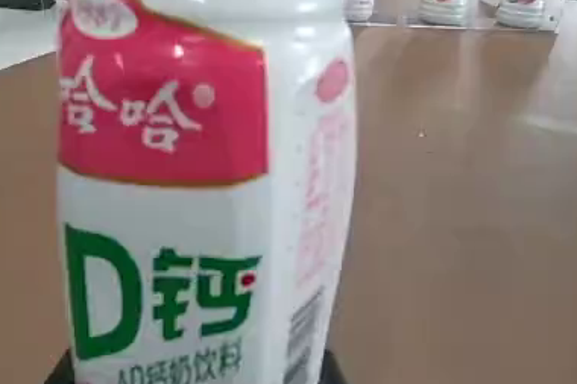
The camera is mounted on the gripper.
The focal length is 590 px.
In the wrist camera image, what side-to-side and up-down translation aligns the tool tip with the drink bottle at (204,158)? Tell me briefly.
=> Jog 0.5 centimetres right and 6.3 centimetres up.
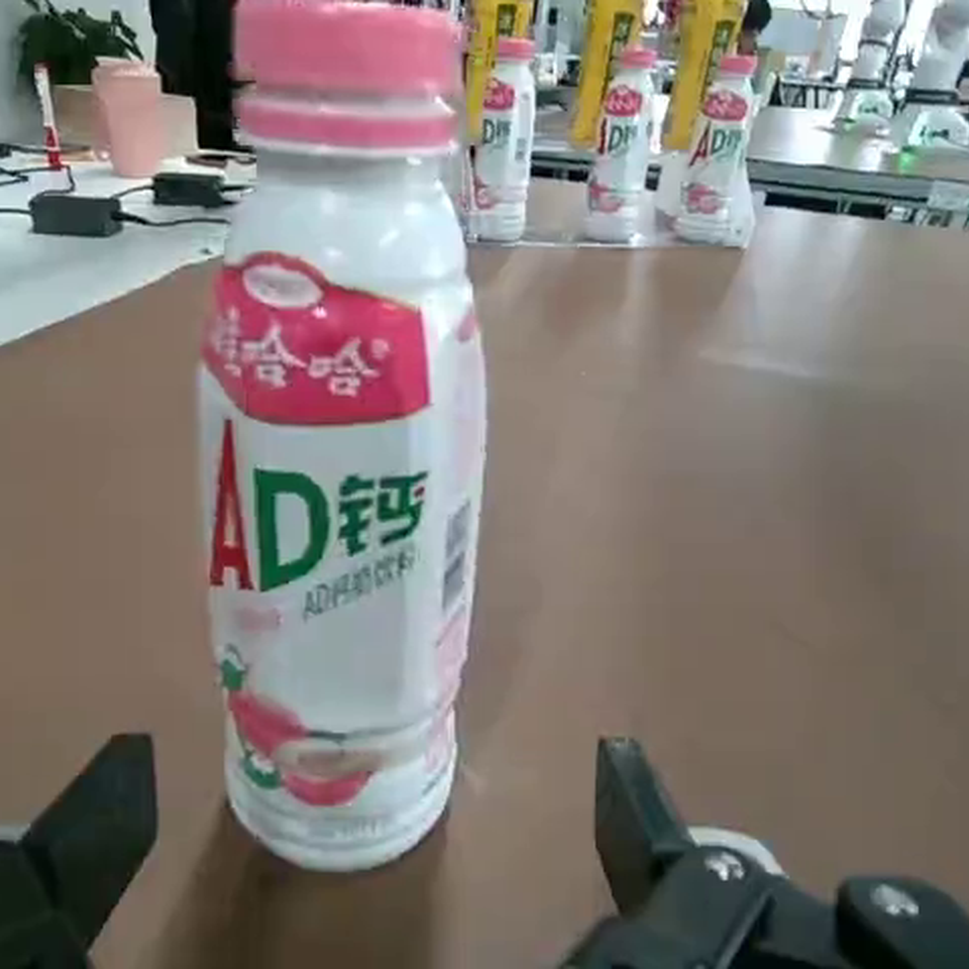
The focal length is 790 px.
In the wrist camera image, what side-to-side and up-down translation aligns the tool tip with the pink cap at (352,69)? Tell me briefly.
=> Jog 0.3 centimetres left and 12.2 centimetres up.
